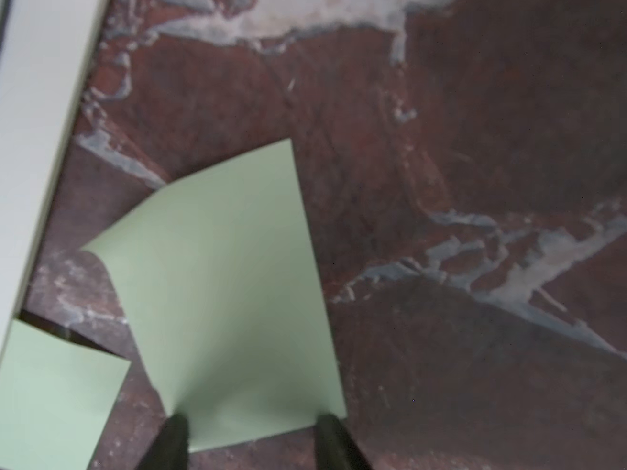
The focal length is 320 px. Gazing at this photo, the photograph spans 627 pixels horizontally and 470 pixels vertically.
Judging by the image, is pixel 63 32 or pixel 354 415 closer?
pixel 63 32

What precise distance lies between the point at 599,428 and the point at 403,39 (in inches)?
4.77

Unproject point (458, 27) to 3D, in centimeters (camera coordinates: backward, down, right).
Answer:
(-7.6, -4.0, 2.9)

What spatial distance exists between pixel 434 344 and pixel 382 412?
0.081ft

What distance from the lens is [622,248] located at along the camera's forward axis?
0.322 feet

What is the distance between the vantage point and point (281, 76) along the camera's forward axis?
0.07m

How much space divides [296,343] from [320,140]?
4.9 cm

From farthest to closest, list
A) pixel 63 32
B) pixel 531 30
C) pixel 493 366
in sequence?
pixel 493 366, pixel 531 30, pixel 63 32

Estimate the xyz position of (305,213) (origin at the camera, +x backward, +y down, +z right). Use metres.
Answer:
(-0.080, -0.005, -0.003)

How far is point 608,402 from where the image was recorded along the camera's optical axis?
4.42 inches

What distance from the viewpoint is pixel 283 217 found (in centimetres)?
7.8

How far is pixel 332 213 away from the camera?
81mm

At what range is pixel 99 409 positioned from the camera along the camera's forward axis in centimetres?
8.2

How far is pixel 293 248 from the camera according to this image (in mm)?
80

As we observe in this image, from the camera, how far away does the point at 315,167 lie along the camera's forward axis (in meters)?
0.08

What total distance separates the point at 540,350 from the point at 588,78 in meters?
0.07

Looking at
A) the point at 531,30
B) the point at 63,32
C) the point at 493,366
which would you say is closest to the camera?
the point at 63,32

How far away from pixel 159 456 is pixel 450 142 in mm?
96

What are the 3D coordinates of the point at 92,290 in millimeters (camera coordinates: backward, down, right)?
(-73, 13, -57)

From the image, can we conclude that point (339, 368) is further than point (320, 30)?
Yes

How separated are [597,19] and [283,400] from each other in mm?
109

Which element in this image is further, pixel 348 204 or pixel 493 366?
pixel 493 366

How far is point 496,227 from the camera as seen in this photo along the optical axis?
90 mm
